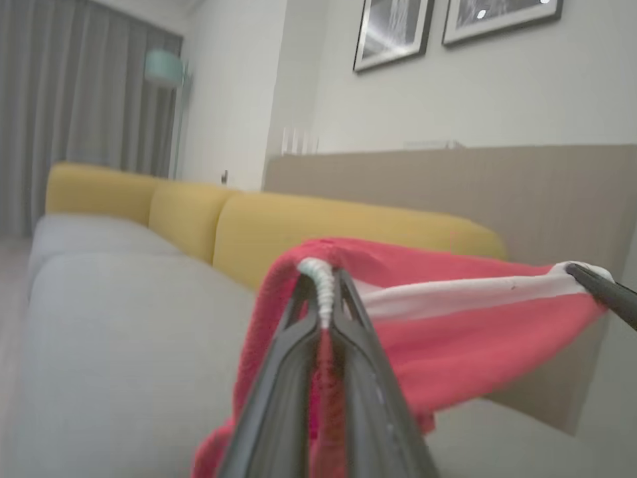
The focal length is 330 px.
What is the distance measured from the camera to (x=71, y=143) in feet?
9.153

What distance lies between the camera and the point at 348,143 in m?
1.694

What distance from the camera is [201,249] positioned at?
5.060 feet

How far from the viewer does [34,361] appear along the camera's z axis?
0.513 meters

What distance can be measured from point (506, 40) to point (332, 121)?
89.8 centimetres

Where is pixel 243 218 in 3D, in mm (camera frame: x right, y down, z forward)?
(-294, -81, 1285)

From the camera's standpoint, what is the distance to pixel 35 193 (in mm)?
2685

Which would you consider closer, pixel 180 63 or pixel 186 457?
pixel 186 457

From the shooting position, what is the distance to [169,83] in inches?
110.66

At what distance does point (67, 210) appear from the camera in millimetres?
2131

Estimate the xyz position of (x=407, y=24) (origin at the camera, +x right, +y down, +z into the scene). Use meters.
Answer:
(0.393, -0.951, 1.447)

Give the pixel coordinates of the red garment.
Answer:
(462, 332)

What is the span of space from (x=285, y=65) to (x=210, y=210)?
2.991 feet

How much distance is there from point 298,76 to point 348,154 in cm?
82.2

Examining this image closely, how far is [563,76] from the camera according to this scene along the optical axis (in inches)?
38.78

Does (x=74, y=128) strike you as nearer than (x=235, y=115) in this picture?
No

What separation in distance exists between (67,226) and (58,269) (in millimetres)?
777
